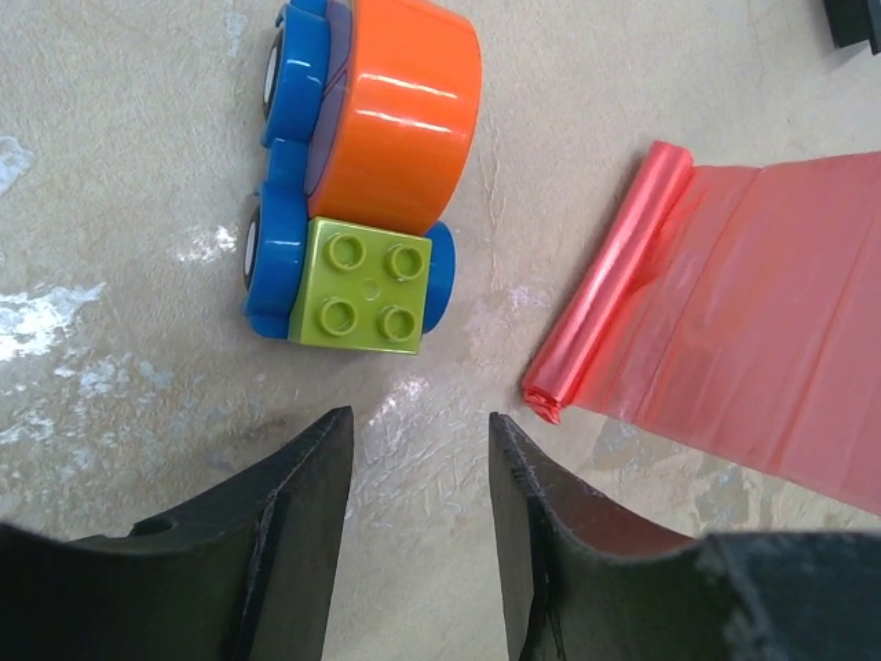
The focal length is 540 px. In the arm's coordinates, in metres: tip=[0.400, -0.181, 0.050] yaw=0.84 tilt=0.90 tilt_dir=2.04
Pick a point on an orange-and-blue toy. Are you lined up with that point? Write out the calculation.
Orange-and-blue toy: at (372, 88)
Going straight down, the gripper lands at: (377, 404)
Gap right in the picture ≈ -0.021 m
Gap up in the picture ≈ 0.079 m
Picture right, in the arm's axes = (cos(yaw), sin(yaw)) = (cos(0.84), sin(0.84)) = (0.667, 0.745)
Picture up, in the arm's axes = (-sin(yaw), cos(yaw)) = (-0.745, 0.667)
Move = gap right × picture right + gap up × picture up = -0.021 × (0.667, 0.745) + 0.079 × (-0.745, 0.667) = (-0.073, 0.037) m
New position = tip + move = (0.400, -0.181) + (-0.073, 0.037) = (0.327, -0.144) m
Length of the move = √((-0.073)² + 0.037²) = 0.082 m
Lined up (within 0.02 m)? 0.082 ≥ 0.02, so no
